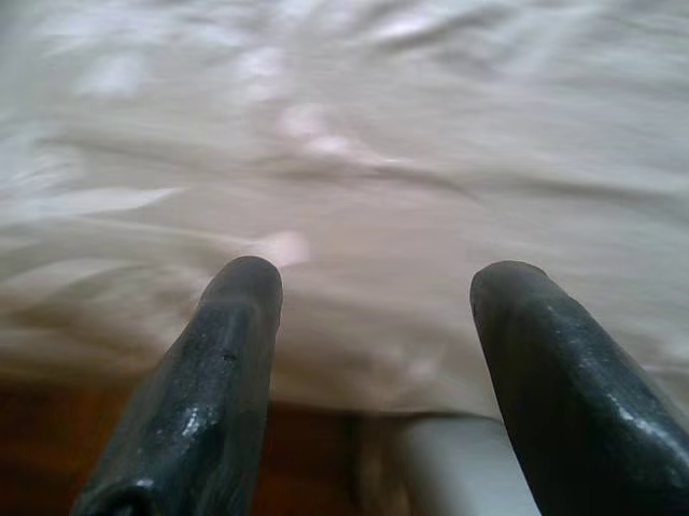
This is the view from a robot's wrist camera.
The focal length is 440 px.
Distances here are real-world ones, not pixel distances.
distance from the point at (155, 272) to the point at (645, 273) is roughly 28.0 centimetres
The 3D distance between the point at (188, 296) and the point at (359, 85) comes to 15.8 centimetres.
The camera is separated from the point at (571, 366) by 6.3 centimetres.
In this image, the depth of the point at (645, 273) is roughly 24.4 centimetres.
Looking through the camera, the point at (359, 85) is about 25.6 centimetres away.
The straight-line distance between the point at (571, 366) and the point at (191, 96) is 24.6 centimetres.
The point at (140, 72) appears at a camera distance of 24.8 centimetres.
